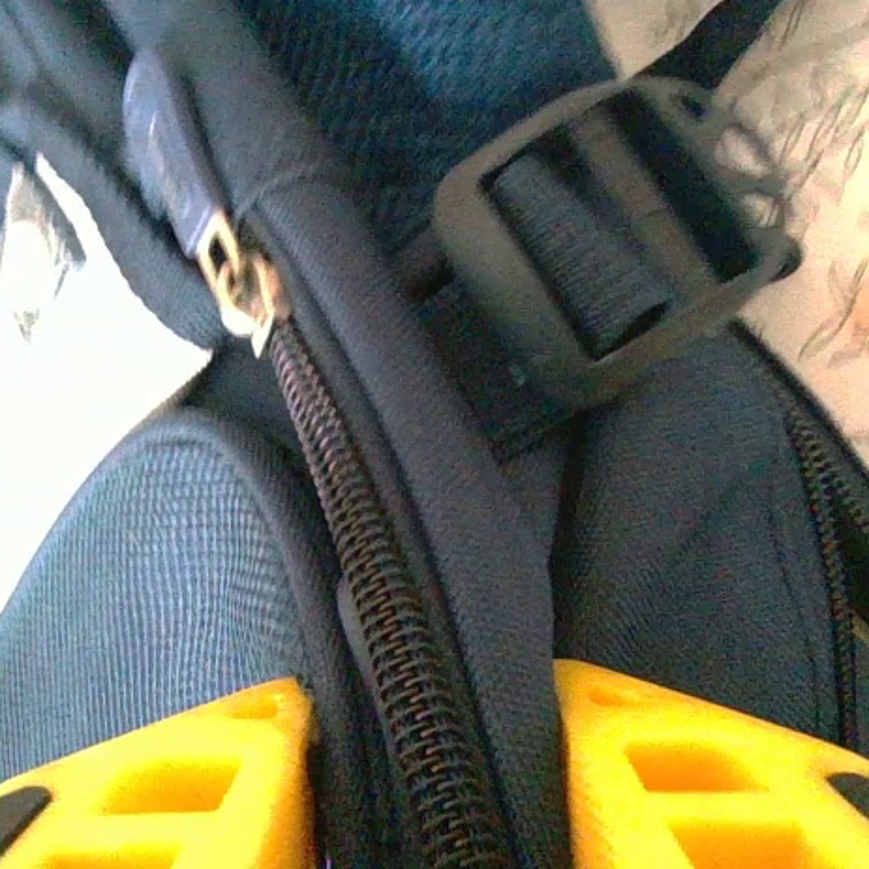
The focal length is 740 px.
### camera frame: the location of the zipper at (383,609) relative to the black buckle at (648,205), as left/right, up/down, forward/back distances?
3.3cm left, 4.6cm down, 1.8cm back.

### Judging by the photo, is the zipper at (383,609) more to the left or more to the right than the bag at (139,590)?
Right.

### To put the bag at (139,590) at the black buckle at (648,205), which way in the frame must it move? Answer with up or down.
Up.

